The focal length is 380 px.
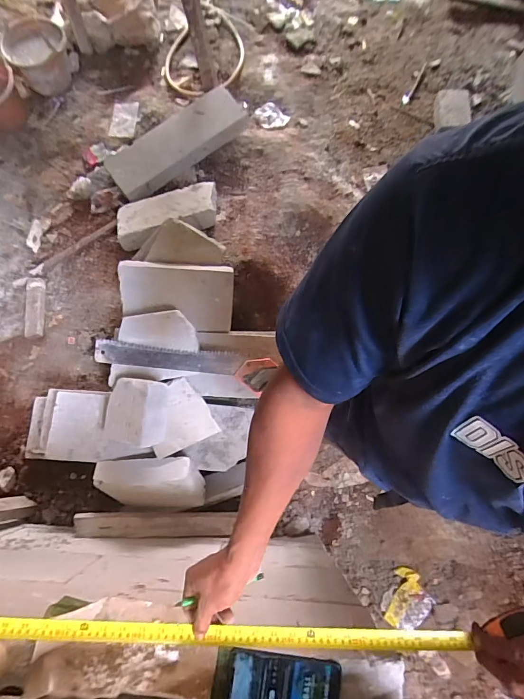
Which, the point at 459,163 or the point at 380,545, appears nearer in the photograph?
the point at 459,163

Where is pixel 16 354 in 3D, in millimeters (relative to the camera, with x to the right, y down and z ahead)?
(-900, 20, 1399)

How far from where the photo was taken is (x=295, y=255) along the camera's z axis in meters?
1.475

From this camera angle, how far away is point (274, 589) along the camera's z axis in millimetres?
786

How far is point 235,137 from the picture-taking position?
165.2 cm

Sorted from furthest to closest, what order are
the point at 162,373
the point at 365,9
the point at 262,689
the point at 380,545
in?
the point at 365,9 > the point at 380,545 > the point at 162,373 > the point at 262,689

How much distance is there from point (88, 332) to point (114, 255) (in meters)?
0.333

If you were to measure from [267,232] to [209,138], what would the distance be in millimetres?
526

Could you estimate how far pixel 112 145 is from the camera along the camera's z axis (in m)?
1.688

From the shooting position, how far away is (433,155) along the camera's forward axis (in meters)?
0.205

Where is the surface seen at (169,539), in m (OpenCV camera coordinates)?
(-0.260, 0.534, 1.075)

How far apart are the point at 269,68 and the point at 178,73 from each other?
45.6 centimetres

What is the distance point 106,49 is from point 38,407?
69.50 inches

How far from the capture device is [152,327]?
108.5cm

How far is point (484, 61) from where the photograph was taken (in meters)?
1.690

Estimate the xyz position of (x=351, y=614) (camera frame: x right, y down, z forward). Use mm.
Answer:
(170, 504, 726)

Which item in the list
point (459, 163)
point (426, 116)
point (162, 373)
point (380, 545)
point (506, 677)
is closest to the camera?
point (459, 163)

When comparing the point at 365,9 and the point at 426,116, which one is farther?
the point at 365,9

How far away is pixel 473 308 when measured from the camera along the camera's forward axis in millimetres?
221

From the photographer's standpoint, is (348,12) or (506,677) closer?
(506,677)

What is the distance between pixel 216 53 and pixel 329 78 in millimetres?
585

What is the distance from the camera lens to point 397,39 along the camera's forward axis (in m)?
1.857

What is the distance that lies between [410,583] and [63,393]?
1.298m
